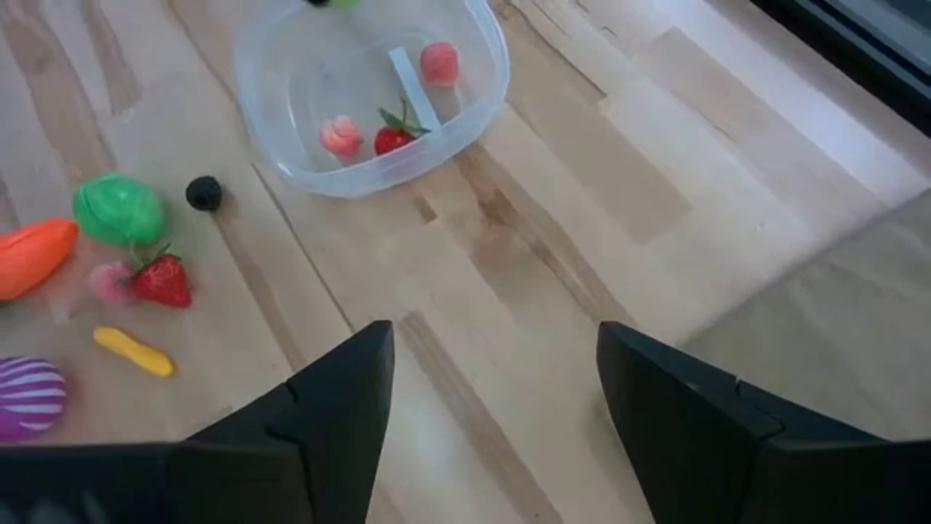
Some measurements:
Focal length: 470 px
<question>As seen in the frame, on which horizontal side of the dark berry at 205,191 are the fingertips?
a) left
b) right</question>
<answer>b</answer>
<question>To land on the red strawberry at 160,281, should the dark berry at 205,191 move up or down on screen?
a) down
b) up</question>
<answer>a</answer>
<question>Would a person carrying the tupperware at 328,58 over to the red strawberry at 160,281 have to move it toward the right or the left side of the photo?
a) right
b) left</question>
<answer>b</answer>
